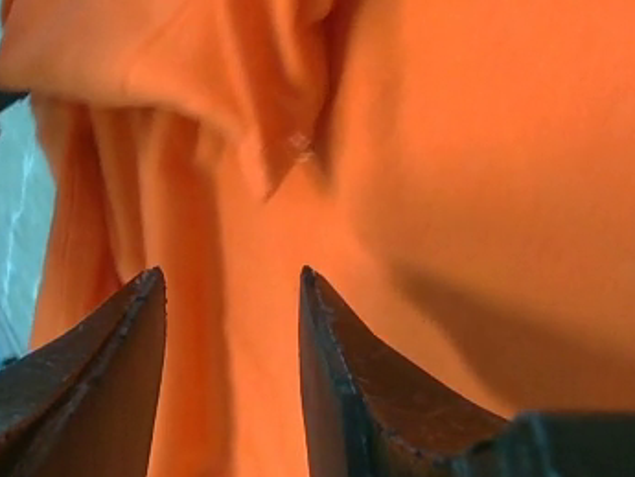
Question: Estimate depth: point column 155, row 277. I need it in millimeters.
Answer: About 146 millimeters from the camera.

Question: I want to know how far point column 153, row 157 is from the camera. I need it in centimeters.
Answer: Close to 21.2 centimeters.

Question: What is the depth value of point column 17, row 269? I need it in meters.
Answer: The camera is 0.450 meters from point column 17, row 269.

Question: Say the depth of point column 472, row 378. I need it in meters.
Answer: About 0.147 meters.

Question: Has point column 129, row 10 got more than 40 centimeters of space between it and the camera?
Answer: No.

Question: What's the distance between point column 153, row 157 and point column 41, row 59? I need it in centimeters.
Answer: The distance is about 4.9 centimeters.

